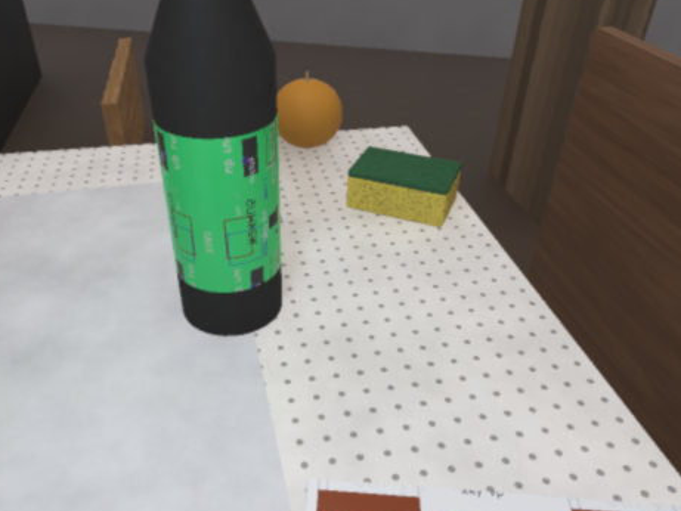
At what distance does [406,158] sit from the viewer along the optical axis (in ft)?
1.908

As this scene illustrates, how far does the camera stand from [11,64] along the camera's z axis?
7.687 feet

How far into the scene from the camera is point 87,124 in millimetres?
2346

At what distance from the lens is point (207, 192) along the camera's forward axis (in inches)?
14.08

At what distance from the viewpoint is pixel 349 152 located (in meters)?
0.681

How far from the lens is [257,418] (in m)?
0.364

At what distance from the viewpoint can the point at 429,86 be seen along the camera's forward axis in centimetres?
280.2

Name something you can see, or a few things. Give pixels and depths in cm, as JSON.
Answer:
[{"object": "sponge", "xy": [404, 185], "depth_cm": 54.4}]

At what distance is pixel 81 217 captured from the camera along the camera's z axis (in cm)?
54.8
